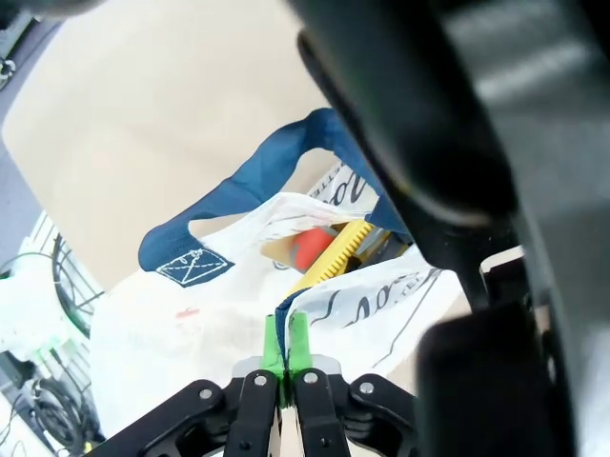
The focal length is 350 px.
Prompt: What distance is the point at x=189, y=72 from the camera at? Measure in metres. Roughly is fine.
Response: 0.35 m

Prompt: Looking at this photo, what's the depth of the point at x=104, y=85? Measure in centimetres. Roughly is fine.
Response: 36 cm

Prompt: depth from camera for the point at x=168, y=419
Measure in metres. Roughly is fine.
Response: 0.10 m

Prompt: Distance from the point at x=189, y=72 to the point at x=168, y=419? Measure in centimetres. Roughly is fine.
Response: 36 cm

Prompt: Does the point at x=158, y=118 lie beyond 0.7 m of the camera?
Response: Nope

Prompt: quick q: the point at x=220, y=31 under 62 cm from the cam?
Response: Yep

